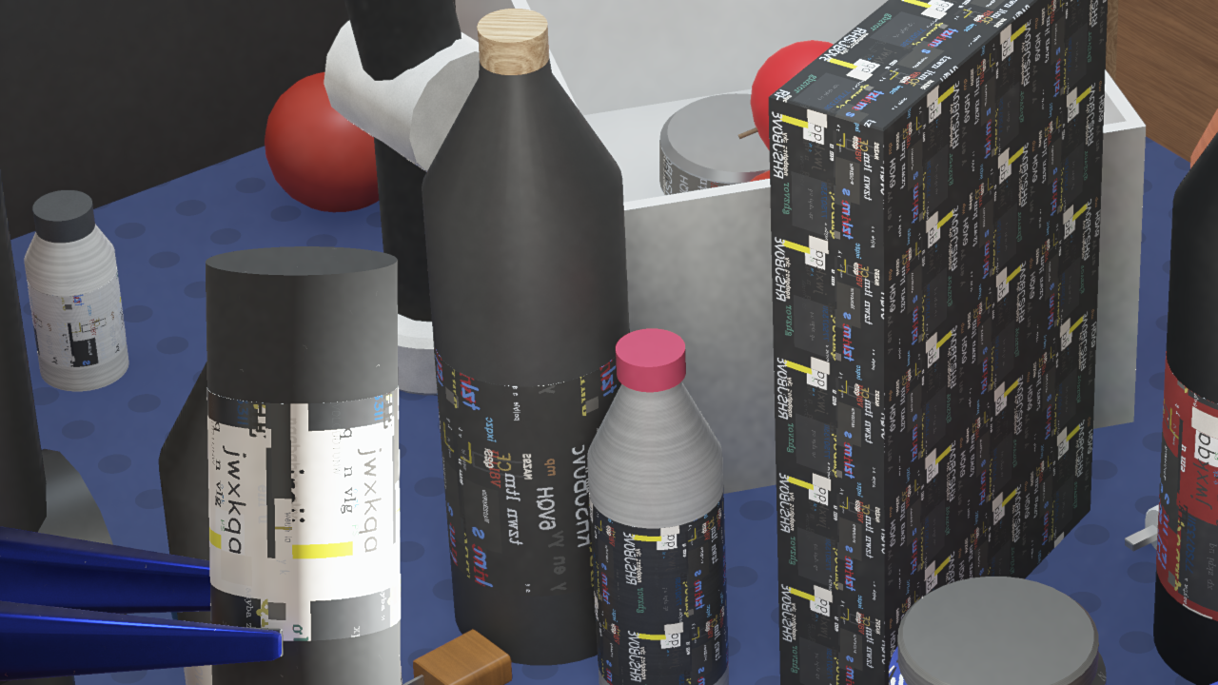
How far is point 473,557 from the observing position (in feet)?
5.85

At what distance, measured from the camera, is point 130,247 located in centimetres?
212.1

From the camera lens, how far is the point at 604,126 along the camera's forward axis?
220.4 centimetres

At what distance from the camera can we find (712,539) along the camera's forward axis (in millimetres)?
1719

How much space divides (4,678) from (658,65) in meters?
1.05

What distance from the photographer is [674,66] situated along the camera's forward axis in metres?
2.21

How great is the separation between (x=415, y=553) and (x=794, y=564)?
0.739 feet

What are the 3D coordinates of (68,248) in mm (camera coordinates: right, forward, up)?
(-272, 1968, 47)

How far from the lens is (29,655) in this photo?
120.8cm

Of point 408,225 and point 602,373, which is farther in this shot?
point 408,225

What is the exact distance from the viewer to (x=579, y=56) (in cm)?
219.4

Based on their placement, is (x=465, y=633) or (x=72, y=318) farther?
(x=72, y=318)

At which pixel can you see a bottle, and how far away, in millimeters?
(658, 525), 1700 millimeters

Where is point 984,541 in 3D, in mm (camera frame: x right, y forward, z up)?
(171, 1788, -91)

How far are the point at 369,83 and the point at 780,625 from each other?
0.35 metres

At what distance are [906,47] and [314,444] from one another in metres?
0.51

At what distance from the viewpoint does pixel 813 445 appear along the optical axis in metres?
1.69

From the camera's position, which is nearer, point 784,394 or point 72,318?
point 784,394
